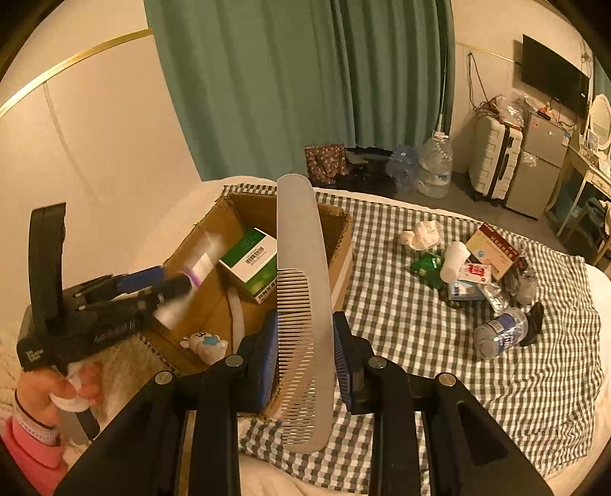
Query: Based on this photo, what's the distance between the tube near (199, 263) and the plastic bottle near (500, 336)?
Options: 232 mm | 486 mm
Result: 486 mm
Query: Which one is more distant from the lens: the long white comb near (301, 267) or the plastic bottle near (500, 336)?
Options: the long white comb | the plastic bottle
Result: the plastic bottle
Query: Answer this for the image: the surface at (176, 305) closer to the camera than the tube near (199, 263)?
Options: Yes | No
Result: Yes
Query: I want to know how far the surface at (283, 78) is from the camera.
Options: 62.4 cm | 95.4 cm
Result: 95.4 cm
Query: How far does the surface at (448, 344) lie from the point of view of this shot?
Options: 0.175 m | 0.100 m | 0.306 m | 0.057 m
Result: 0.306 m
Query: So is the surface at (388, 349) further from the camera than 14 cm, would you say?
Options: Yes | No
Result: Yes
